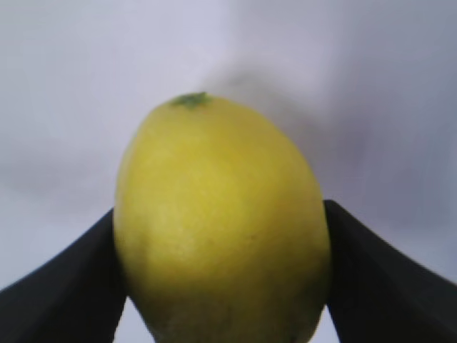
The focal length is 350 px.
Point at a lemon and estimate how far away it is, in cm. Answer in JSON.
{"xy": [223, 244], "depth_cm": 8.1}
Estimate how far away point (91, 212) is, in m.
0.163
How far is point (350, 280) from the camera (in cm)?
8.8
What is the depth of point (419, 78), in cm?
12.1
